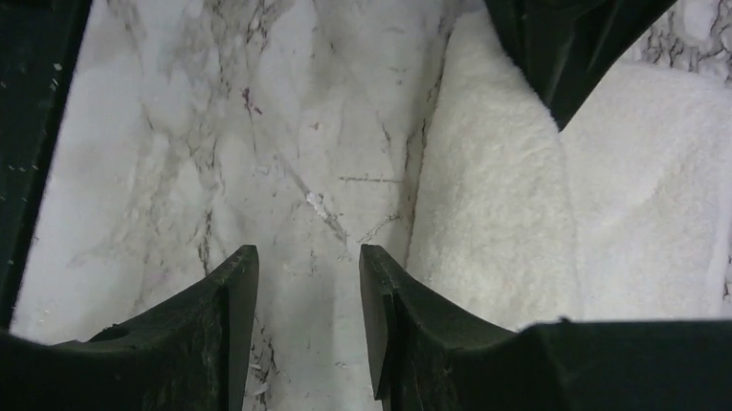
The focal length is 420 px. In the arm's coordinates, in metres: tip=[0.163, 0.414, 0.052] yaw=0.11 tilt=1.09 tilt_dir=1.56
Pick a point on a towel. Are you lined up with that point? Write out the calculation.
Towel: at (637, 203)
Going straight down, the gripper lands at: (293, 259)
Offset right in the picture ~ 0.195 m
Offset up in the picture ~ 0.033 m
Picture right, in the arm's axes = (cos(yaw), sin(yaw)) = (cos(0.11), sin(0.11)) = (0.994, 0.110)
Picture up, in the arm's axes = (-sin(yaw), cos(yaw)) = (-0.110, 0.994)
Move = offset right * picture right + offset up * picture up = 0.195 * (0.994, 0.110) + 0.033 * (-0.110, 0.994) = (0.190, 0.054) m
New position = tip + move = (0.163, 0.414) + (0.190, 0.054) = (0.353, 0.468) m
Length of the move = sqrt(0.190**2 + 0.054**2) = 0.198 m
Lined up (within 0.02 m)? 0.198 >= 0.02, so no
